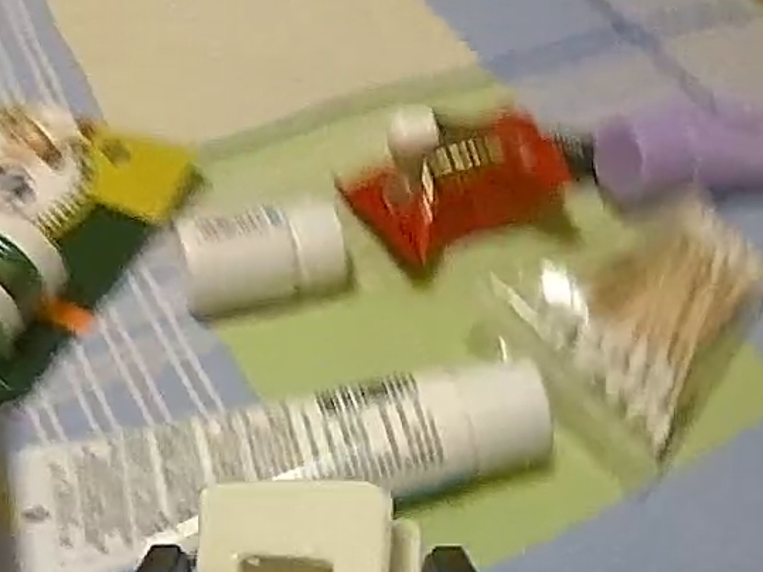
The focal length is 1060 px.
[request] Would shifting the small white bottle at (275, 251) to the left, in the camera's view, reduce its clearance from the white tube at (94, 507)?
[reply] Yes.
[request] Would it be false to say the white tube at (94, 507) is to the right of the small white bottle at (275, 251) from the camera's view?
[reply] Yes.
